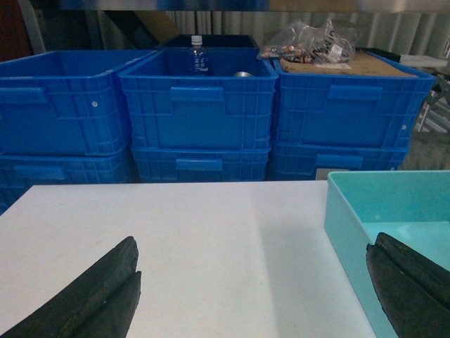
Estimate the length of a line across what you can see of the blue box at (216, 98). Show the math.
True size ≈ 28.7 cm
Edge pixels: (127, 97), (272, 100)
Size in the image = sqrt((272 - 127)^2 + (100 - 97)^2) = 145 px
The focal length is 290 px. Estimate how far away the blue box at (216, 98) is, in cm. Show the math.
Depth = focal length * true size / size in the image = 290 * 28.7 / 145 = 57.4 cm
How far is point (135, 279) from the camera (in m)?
0.094
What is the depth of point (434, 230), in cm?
46.3
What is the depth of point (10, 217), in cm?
49.4
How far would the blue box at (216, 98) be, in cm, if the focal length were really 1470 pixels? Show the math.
Depth = focal length * true size / size in the image = 1470 * 28.7 / 145 = 291.0 cm
